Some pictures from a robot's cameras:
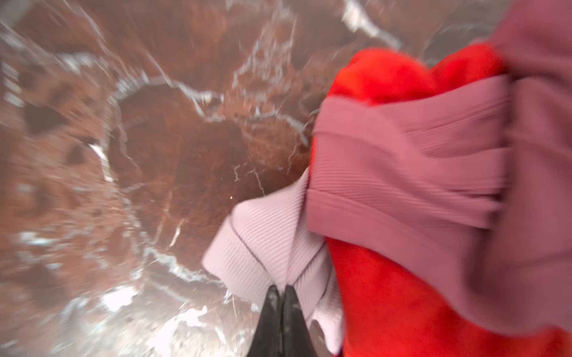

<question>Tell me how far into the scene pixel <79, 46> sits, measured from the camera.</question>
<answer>around 0.15m</answer>
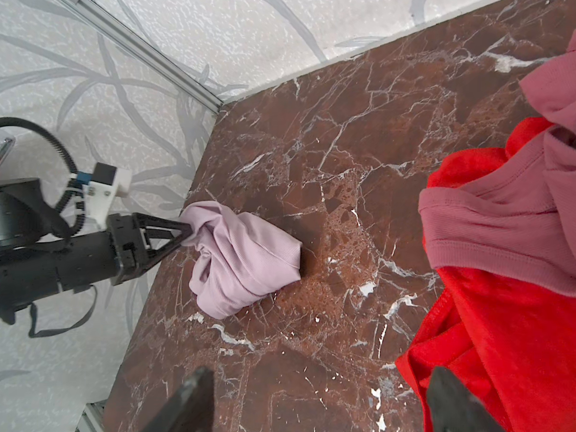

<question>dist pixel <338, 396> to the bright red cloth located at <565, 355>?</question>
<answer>around 0.23m</answer>
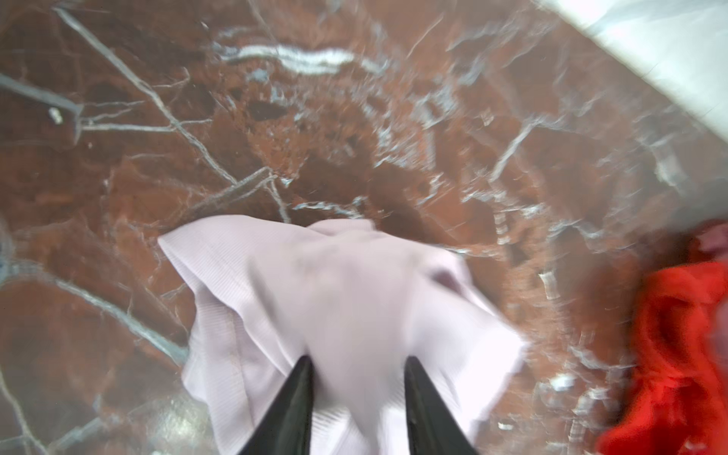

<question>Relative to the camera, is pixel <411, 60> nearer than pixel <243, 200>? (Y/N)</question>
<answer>N</answer>
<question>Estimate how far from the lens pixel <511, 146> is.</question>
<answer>around 0.26m</answer>
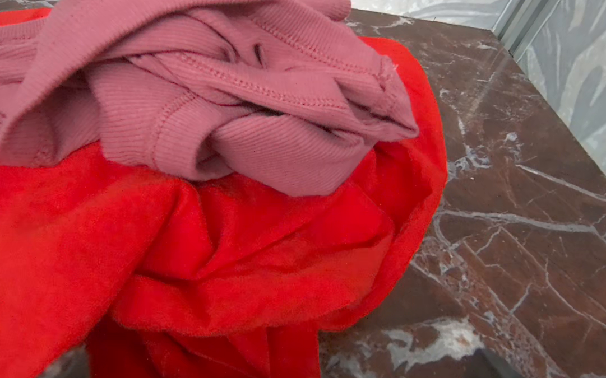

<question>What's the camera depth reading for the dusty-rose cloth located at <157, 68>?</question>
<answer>around 0.13m</answer>
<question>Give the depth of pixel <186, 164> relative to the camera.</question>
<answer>around 0.13m</answer>
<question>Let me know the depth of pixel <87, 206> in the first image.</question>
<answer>around 0.14m</answer>
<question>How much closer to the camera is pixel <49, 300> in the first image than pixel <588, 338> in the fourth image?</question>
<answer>0.09m</answer>
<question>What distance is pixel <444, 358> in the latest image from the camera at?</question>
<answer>around 0.19m</answer>
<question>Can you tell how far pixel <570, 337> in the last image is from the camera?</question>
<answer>around 0.22m</answer>
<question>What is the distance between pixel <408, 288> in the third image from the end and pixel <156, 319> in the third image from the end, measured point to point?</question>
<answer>around 0.54m</answer>
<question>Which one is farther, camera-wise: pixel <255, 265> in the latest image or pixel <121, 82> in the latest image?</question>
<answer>pixel <255, 265> in the latest image</answer>
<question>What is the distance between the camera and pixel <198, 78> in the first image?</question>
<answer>around 0.16m</answer>
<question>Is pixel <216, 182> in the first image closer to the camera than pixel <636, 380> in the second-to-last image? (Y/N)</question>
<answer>Y</answer>
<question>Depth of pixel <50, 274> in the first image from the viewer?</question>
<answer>around 0.14m</answer>
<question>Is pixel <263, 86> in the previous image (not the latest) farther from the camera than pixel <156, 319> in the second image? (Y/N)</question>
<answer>N</answer>
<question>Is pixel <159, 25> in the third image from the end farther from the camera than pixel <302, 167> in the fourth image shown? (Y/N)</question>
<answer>Y</answer>
